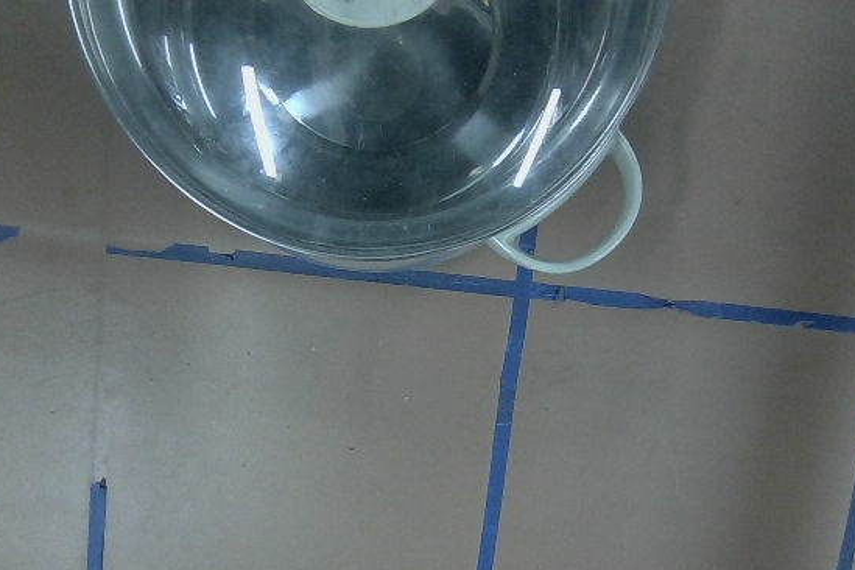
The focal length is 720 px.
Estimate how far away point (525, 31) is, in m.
0.377
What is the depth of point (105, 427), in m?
0.442
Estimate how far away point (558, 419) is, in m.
0.452
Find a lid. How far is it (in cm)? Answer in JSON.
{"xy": [382, 131], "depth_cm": 39.5}
